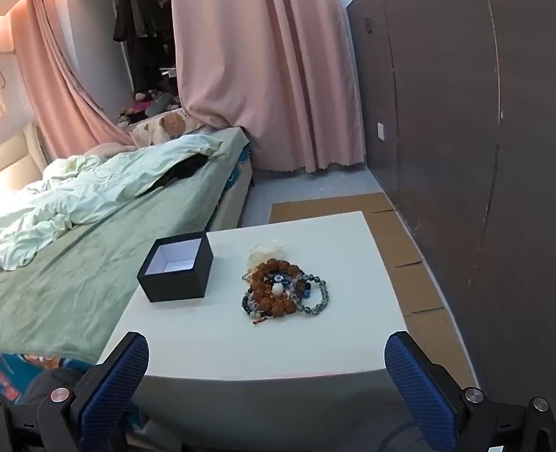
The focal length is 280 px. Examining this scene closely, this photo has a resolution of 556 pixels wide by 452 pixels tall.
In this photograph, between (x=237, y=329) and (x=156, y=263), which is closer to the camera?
(x=237, y=329)

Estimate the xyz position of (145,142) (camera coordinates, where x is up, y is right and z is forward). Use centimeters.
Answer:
(65.5, -99.3, 192.4)

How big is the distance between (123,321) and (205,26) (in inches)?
69.74

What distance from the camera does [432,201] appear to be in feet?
3.007

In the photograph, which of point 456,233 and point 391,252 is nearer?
point 456,233

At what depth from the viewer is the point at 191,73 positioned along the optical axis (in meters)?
1.574

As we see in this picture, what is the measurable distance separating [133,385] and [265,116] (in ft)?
5.934

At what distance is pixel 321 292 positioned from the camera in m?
0.394

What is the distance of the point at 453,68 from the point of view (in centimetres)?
57.7

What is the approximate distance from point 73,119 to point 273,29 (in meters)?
1.679

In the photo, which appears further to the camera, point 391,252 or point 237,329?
point 391,252

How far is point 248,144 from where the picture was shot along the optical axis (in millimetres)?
1780

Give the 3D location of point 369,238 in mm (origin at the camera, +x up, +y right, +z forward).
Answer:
(-20, 162, 479)

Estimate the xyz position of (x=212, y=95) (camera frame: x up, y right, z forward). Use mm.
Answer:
(843, -403, 1635)

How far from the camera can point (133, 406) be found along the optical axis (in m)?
0.369

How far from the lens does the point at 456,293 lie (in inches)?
29.59

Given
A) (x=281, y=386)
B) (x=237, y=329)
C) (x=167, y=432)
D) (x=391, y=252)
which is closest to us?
(x=281, y=386)

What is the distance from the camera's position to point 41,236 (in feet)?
2.648

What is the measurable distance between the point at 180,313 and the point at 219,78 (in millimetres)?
1604

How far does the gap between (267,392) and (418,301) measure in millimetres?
746

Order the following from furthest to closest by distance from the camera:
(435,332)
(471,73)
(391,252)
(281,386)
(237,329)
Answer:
1. (391,252)
2. (435,332)
3. (471,73)
4. (237,329)
5. (281,386)

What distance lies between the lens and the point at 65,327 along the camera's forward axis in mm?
399

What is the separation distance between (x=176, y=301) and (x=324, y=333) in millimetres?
245
